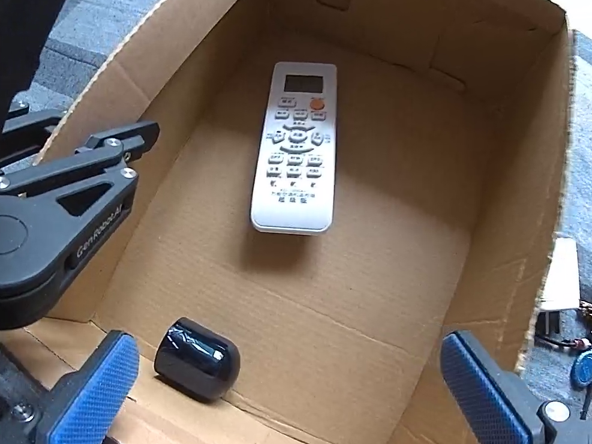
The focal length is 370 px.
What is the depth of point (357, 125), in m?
0.256
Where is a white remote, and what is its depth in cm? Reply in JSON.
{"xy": [293, 188], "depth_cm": 21.8}
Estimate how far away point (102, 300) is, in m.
0.229
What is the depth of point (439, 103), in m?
0.258
